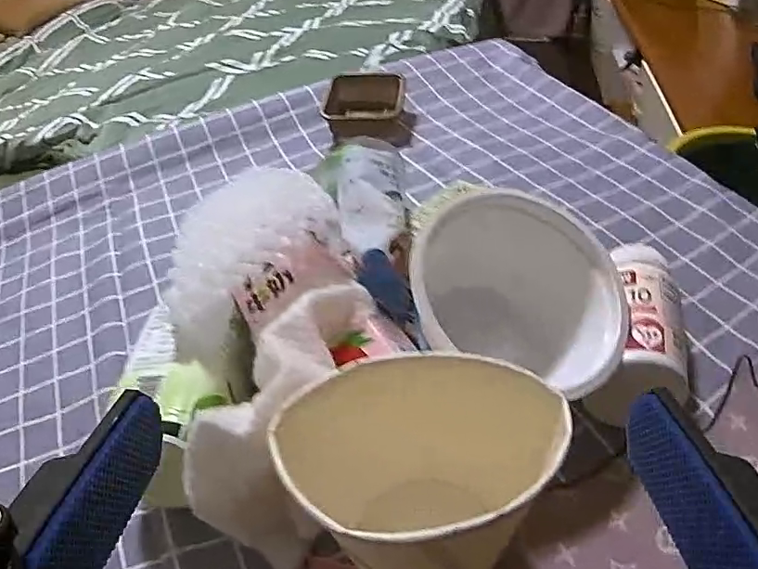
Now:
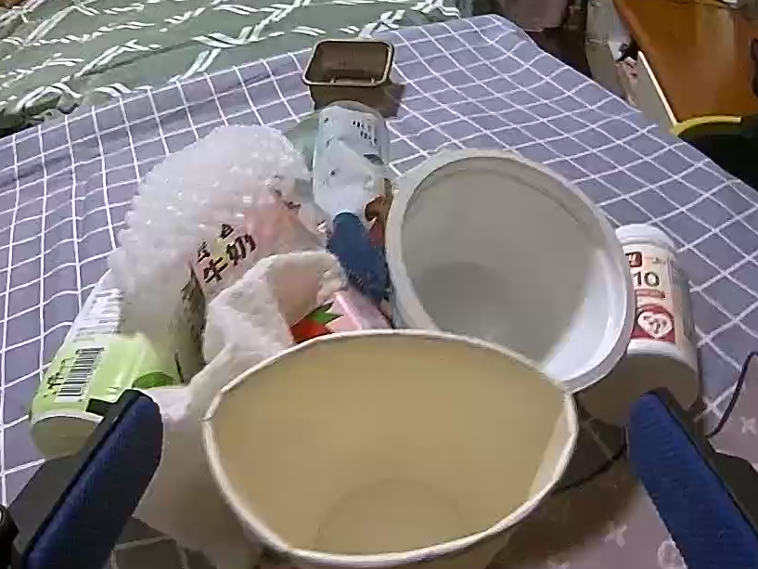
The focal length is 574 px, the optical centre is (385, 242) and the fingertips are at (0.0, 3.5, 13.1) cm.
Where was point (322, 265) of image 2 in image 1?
[355, 296]
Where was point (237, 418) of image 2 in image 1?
[294, 432]
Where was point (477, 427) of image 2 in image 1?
[490, 427]
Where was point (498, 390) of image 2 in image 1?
[509, 401]
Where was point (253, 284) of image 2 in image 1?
[298, 316]
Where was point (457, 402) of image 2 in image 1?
[473, 406]
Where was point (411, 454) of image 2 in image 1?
[436, 454]
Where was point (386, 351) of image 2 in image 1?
[415, 371]
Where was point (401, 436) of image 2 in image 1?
[427, 438]
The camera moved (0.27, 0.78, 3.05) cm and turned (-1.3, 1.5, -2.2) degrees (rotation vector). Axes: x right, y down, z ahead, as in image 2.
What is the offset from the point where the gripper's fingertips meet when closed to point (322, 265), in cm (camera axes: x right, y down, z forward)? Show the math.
Same point in image 1: (355, 296)
Lens distortion: small
Corrected for the turn = (355, 296) rotated by (1.3, -1.5, 2.2) degrees = (338, 281)
Disparity in x = 338 − 322 = 16 px
Pixels from centre = 338 − 385 = -47 px
Depth = (focal length × move right − pixels from centre × move ahead) ÷ disparity = (574 × 0.27 − (-47) × 3.05) ÷ 16 = (154.98 − (-143.35)) ÷ 16 = 298.33 ÷ 16 = 18.6 cm
Right of the camera = (x − centre x) × depth ÷ focal length = (322 − 385) × 18.6 ÷ 574 = -2.0 cm
Down from the camera = (y − centre y) × depth ÷ focal length = (265 − 242) × 18.6 ÷ 574 = 0.7 cm
From the fingertips = (right, down, depth) − fingertips = (-2.0, 0.7, 18.6) − (0.0, 3.5, 13.1) = (-2.0, -2.8, 5.5) cm
Would closing now pinch that exact spot? no
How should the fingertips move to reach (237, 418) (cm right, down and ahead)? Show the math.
Same point in image 1: (294, 432)
Lens distortion: too large to triangulate
Depth by eye ≈ 12.8 cm
Right of the camera ≈ -3.5 cm
Down from the camera ≈ 4.2 cm
From the fingertips = (right, down, depth) − fingertips = (-3.5, 4.2, 12.8) − (0.0, 3.5, 13.1) = (-3.5, 0.7, -0.3) cm
Would closing now pinch that exact spot? maybe
